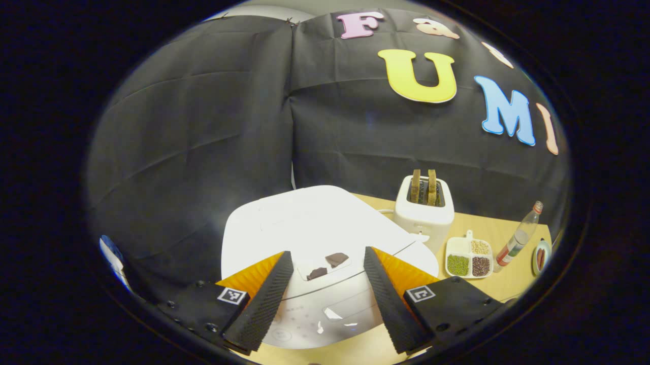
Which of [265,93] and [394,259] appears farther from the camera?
[265,93]

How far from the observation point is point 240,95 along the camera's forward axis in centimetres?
51.0

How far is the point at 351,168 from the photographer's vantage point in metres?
0.734

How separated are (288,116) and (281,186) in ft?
1.338

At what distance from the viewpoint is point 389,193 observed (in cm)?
70.9

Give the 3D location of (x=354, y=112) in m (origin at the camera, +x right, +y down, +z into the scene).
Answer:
(0.117, -0.342, 0.607)

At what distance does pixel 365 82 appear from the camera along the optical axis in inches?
20.29

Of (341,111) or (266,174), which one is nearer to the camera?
(341,111)

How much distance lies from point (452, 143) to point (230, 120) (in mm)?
875

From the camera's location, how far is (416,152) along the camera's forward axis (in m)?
0.558

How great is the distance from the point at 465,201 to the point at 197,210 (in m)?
1.108

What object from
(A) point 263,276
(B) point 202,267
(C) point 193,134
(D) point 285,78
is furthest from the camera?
(D) point 285,78

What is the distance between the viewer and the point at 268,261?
11.7 centimetres

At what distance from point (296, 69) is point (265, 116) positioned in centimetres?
32.1

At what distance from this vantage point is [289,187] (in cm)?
85.2

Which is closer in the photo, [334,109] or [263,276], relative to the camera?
[263,276]

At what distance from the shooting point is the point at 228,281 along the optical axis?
0.251 ft

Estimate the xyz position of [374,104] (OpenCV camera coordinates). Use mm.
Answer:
(191, -364, 553)

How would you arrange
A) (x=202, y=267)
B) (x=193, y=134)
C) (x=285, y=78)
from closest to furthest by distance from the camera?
(x=193, y=134), (x=202, y=267), (x=285, y=78)

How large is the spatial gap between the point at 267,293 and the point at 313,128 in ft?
2.484

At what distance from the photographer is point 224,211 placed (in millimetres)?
587

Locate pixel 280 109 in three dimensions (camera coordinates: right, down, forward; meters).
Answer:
(-0.222, -0.410, 0.678)

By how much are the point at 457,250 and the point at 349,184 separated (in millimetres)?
590
